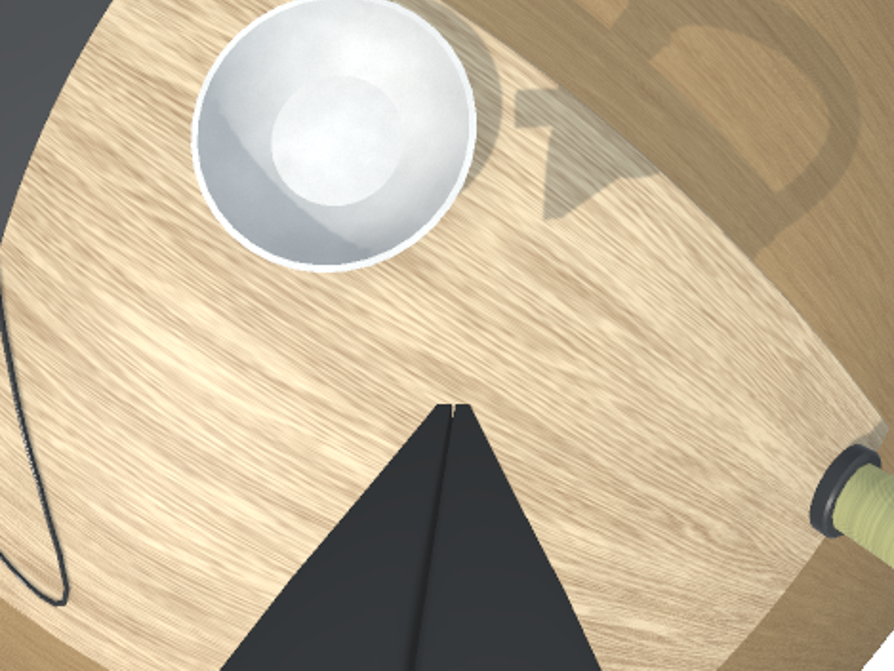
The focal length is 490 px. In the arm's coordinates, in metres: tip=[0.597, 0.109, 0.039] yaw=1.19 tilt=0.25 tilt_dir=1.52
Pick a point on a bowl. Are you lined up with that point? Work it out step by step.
Bowl: at (334, 132)
Going straight down, the gripper lands at: (414, 326)
Gap right in the picture ≈ -0.036 m
Gap up in the picture ≈ 0.096 m
Picture right, in the arm's axes = (cos(yaw), sin(yaw)) = (cos(1.19), sin(1.19)) = (0.372, 0.928)
Picture up, in the arm's axes = (-sin(yaw), cos(yaw)) = (-0.928, 0.372)
Move = gap right × picture right + gap up × picture up = -0.036 × (0.372, 0.928) + 0.096 × (-0.928, 0.372) = (-0.102, 0.002) m
Target = tip + move = (0.597, 0.109) + (-0.102, 0.002) = (0.495, 0.111) m
Distance to move = √((-0.102)² + 0.002²) = 0.102 m
Lined up (within 0.02 m)? 0.102 ≥ 0.02, so no
